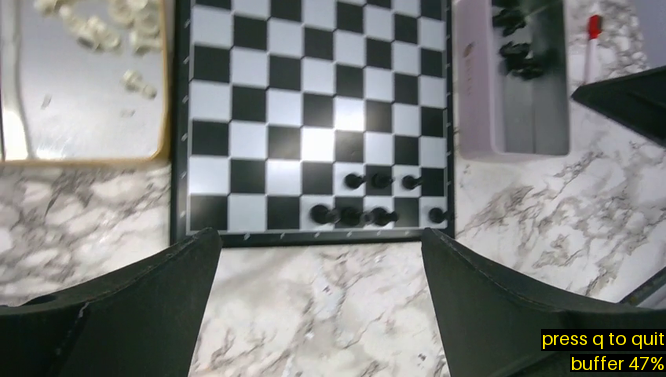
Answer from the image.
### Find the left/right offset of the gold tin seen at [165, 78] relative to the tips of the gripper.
13.1 cm left

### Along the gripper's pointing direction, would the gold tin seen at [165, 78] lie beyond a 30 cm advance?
No

